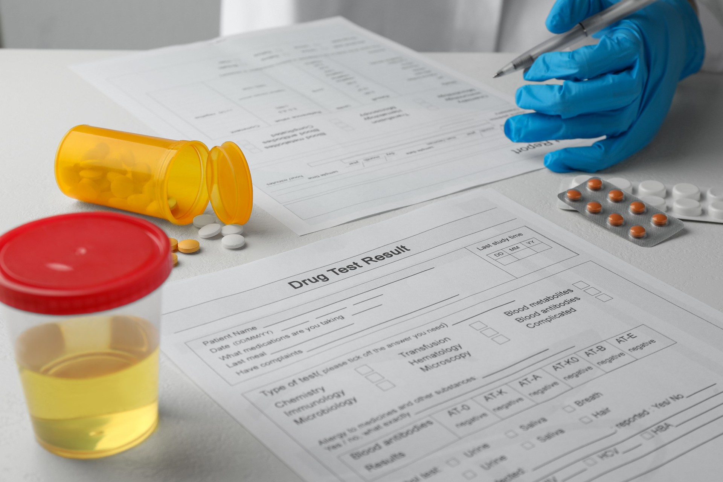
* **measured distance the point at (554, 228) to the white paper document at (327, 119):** 175 mm
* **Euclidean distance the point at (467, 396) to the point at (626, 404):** 62 mm
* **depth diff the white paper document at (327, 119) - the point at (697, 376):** 208 mm
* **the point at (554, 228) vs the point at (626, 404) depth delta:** 112 mm
